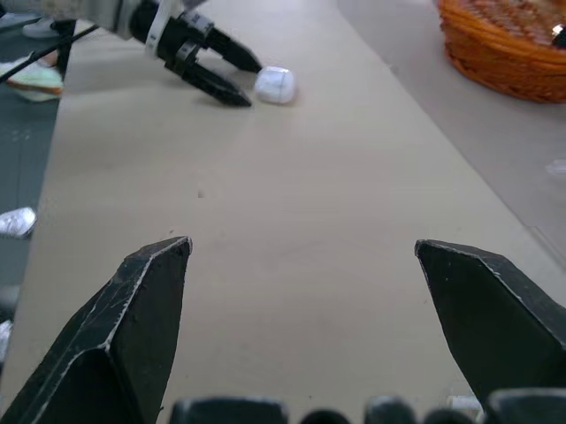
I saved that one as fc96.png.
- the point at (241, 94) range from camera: 355 millimeters
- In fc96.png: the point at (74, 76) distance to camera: 362 millimeters
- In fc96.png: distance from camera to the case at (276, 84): 366 millimeters
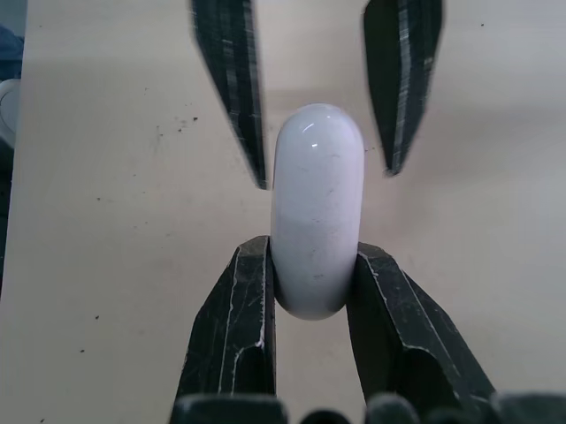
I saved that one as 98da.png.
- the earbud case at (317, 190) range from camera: 72 millimeters
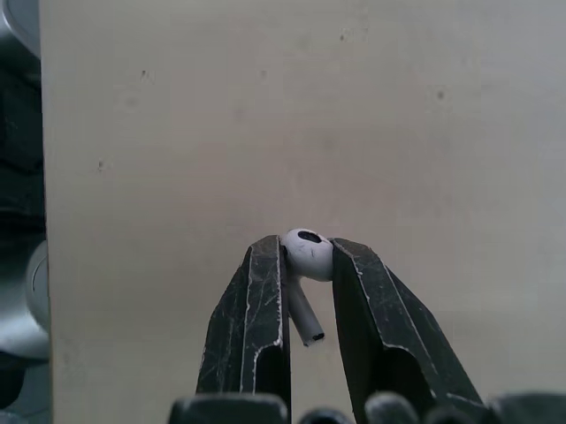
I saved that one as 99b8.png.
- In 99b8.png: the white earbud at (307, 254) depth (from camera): 91 millimeters
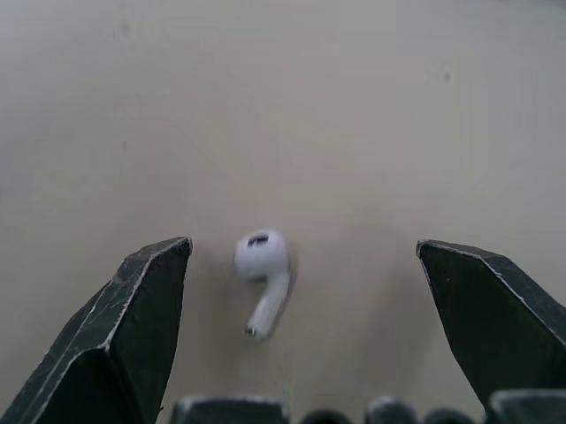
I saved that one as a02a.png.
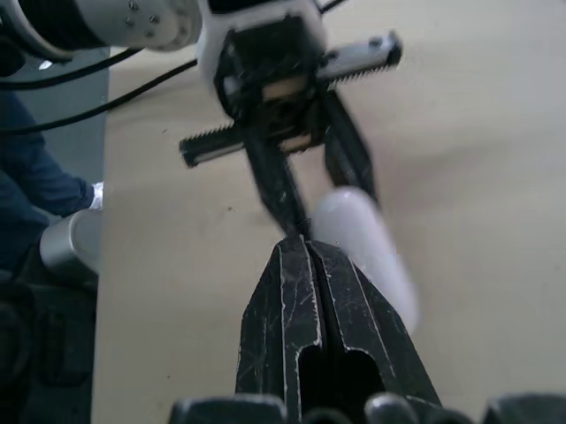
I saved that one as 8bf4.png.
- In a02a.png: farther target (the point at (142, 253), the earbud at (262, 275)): the earbud at (262, 275)
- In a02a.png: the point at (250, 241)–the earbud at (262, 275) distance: 11 millimeters
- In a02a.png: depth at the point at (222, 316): 103 millimeters
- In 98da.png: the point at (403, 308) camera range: 65 millimeters
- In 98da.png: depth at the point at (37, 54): 179 millimeters
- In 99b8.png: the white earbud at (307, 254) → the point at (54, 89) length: 120 millimeters
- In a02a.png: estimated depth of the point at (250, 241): 104 millimeters
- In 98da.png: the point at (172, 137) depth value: 165 millimeters
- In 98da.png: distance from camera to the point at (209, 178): 159 millimeters
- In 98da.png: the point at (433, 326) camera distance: 63 millimeters
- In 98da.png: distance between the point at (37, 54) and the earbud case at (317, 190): 191 millimeters
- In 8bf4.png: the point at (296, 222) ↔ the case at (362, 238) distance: 28 millimeters
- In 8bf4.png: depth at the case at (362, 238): 107 millimeters
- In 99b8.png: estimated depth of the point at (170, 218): 119 millimeters
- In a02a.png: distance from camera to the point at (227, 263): 107 millimeters
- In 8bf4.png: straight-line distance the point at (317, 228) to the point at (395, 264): 29 millimeters
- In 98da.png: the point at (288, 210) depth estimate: 75 millimeters
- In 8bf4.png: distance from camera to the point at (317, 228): 120 millimeters
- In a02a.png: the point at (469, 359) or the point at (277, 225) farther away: the point at (277, 225)
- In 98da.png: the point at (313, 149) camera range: 72 millimeters
